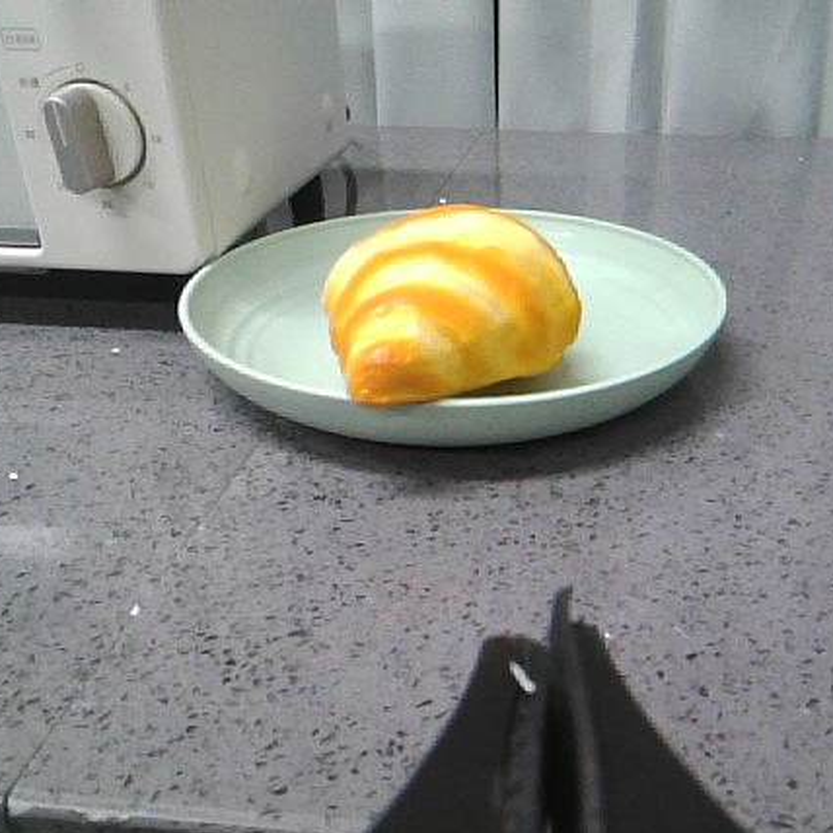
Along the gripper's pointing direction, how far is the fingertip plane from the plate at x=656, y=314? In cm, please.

About 27.4 centimeters, forward only.

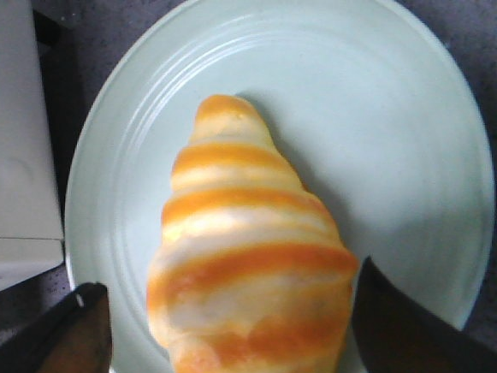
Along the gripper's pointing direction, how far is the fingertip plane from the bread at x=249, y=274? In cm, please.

About 1.5 centimeters, forward only.

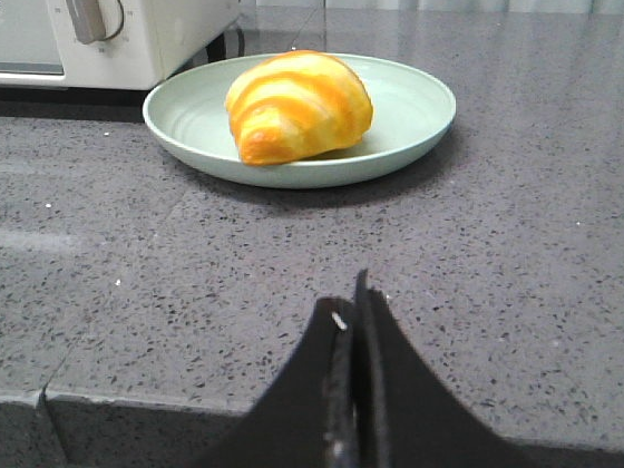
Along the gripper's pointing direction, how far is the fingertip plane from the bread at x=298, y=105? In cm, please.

About 17.1 centimeters, forward only.

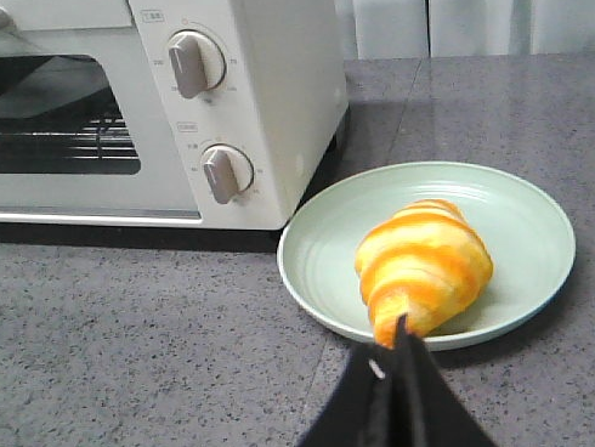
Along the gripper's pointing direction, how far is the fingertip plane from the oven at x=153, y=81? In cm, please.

About 27.9 centimeters, forward only.

